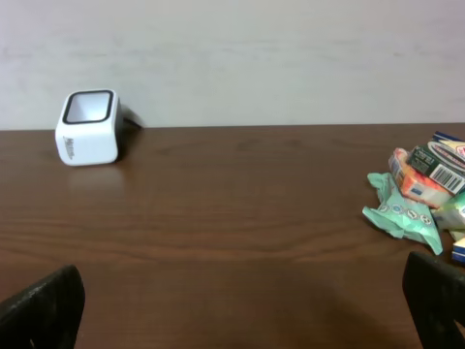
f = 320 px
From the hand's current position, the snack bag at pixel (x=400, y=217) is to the right.
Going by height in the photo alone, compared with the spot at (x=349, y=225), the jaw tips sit lower.
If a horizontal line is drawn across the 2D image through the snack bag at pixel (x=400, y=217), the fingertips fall below it.
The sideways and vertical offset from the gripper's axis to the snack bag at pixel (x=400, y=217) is 17 cm right and 11 cm down.
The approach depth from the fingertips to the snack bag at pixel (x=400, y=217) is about 21 cm.
